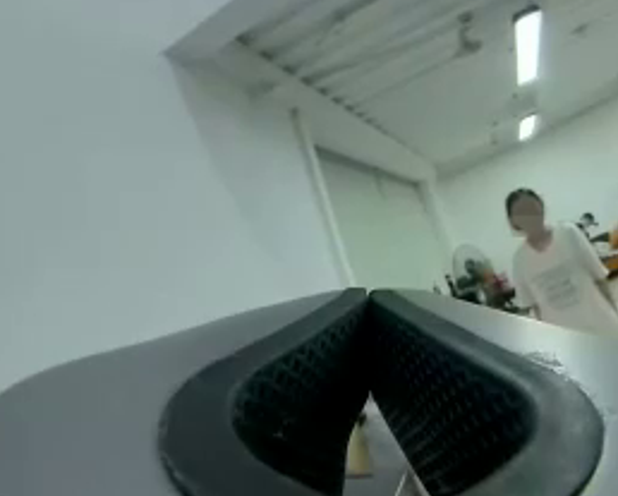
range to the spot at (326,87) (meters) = 2.66
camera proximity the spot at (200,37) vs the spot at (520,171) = spot at (200,37)
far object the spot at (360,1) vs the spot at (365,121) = spot at (365,121)
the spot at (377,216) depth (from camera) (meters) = 3.65
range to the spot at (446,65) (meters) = 2.66
